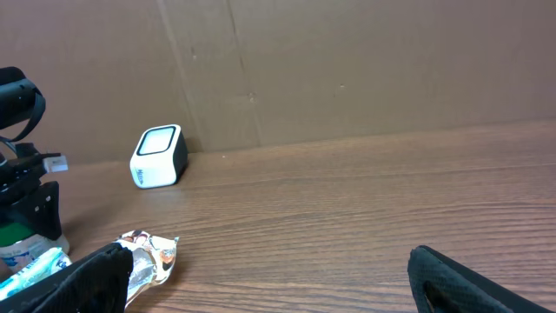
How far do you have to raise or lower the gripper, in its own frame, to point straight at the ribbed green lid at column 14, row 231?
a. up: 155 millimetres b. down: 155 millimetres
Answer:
b.
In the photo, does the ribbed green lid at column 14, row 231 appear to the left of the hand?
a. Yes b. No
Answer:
a.
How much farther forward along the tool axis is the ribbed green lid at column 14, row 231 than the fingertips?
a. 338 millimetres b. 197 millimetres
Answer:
b.
